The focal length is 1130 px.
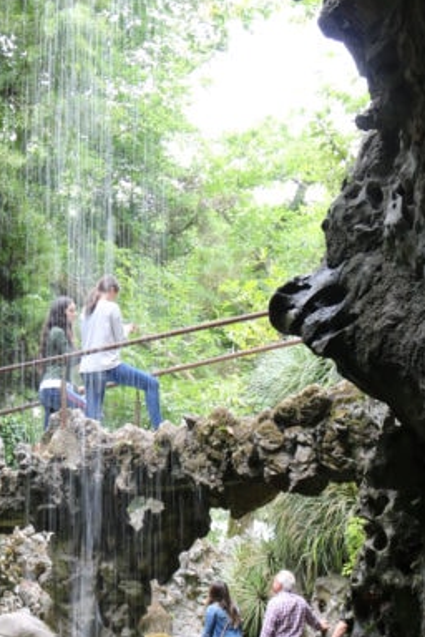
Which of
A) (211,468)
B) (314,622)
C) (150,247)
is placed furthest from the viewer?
(150,247)

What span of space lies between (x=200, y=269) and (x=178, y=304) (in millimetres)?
1516

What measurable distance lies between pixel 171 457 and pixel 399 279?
17.4 feet

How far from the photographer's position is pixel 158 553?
28.9 feet

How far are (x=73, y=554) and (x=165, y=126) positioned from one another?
9091 mm

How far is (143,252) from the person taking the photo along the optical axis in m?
17.9

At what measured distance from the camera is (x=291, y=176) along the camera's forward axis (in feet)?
56.5

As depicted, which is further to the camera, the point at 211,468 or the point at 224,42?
the point at 224,42

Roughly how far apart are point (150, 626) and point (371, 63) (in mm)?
16587

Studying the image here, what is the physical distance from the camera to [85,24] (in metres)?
16.1

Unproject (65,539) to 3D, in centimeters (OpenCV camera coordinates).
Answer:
(-118, 178, 896)

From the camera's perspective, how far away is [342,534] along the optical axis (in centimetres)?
1162

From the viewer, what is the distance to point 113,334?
898cm

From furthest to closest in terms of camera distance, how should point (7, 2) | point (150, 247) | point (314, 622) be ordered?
point (150, 247)
point (7, 2)
point (314, 622)

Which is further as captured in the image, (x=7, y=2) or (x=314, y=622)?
(x=7, y=2)

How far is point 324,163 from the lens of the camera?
1440cm

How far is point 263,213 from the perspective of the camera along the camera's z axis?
17.3m

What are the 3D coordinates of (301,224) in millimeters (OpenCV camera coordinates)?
(1291, -1339, 16621)

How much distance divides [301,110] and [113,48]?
282cm

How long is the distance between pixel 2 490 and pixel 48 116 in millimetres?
7793

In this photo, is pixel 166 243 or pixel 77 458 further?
pixel 166 243

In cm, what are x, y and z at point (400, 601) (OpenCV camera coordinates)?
(69, 104, 404)

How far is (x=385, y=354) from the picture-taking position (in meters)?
3.32
